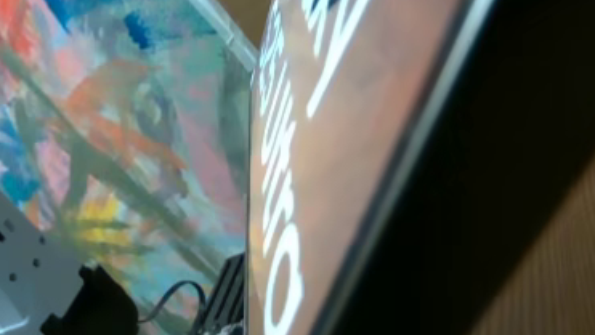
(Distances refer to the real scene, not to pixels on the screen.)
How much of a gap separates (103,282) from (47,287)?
1.73 inches

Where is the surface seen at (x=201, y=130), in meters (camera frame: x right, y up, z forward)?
(-0.184, 0.070, 0.980)

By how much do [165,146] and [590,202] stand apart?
2.670 ft

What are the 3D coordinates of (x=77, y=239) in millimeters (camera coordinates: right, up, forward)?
(-565, -185, 1297)

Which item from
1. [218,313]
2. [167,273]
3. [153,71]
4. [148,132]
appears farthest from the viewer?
[167,273]

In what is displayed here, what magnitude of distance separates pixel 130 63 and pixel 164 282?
0.608 metres

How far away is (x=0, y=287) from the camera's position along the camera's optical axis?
0.309 metres

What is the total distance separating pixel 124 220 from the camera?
1.196 m

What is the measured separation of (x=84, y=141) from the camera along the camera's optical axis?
3.541ft

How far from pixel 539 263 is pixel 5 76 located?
1048mm

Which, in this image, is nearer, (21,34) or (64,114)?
(21,34)

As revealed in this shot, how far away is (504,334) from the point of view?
320 mm

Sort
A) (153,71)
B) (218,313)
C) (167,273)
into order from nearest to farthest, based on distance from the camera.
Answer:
1. (218,313)
2. (153,71)
3. (167,273)

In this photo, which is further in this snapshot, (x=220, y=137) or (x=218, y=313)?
(x=220, y=137)

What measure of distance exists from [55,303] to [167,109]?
67.2 centimetres

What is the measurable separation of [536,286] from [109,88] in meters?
0.853

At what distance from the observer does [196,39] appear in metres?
0.870

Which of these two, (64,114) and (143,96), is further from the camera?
(64,114)

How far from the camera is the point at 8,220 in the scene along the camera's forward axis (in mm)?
322

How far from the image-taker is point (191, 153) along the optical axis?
101.8 cm

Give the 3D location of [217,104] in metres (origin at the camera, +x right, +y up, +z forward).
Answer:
(-0.146, 0.113, 0.936)

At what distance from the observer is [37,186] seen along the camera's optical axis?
1210 mm

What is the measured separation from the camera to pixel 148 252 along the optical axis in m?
1.245
